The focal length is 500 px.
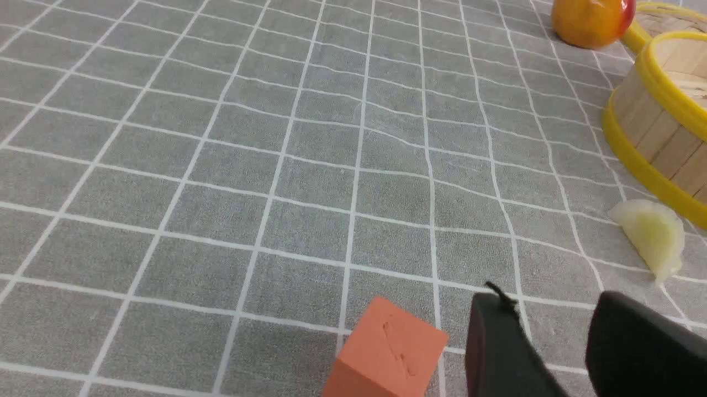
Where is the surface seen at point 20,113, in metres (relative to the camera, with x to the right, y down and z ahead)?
(-0.195, -0.053, 0.290)

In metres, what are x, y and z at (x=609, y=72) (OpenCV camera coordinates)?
(0.258, -0.136, 0.513)

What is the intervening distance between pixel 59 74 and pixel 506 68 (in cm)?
36.8

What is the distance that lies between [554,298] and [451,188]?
92 millimetres

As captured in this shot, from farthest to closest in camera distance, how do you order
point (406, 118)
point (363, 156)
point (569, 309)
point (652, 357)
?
1. point (406, 118)
2. point (363, 156)
3. point (569, 309)
4. point (652, 357)

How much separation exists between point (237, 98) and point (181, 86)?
0.127 ft

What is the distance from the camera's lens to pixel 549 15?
596 millimetres

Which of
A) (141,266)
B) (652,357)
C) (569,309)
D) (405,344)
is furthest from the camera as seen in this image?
(569,309)

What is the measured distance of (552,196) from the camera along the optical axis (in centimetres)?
34.5

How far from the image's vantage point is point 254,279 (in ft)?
0.790

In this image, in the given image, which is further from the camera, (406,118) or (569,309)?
(406,118)

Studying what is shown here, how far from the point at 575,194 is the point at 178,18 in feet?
1.109

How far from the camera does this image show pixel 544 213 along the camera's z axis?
1.078ft

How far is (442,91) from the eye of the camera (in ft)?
1.368

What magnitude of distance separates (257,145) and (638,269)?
25.0cm

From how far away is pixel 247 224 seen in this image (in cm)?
26.6

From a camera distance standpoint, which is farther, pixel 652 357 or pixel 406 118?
pixel 406 118

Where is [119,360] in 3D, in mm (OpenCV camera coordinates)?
(-94, 62, 199)

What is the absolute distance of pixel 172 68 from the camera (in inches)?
14.04

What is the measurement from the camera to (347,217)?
0.285 m

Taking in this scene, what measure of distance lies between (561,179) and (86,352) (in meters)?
0.312

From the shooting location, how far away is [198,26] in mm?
408
